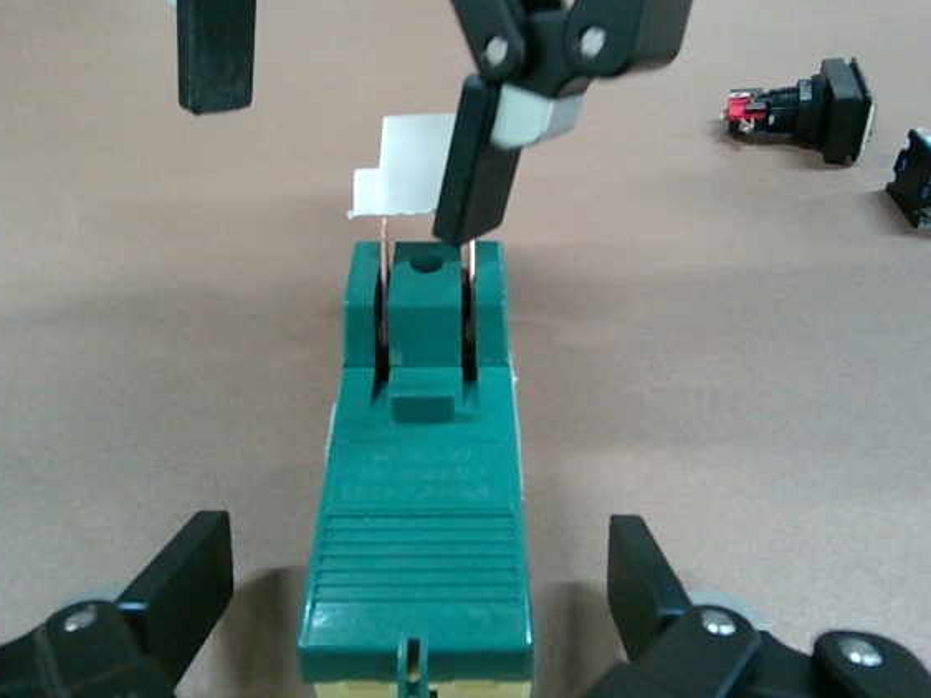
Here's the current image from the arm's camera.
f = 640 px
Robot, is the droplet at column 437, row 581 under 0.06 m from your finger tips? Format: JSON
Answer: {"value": null}
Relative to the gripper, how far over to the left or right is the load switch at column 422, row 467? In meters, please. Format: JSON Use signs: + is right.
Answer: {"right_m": 0.002}
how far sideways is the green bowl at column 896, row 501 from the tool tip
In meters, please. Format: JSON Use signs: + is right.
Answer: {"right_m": null}
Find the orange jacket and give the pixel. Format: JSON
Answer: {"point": null}
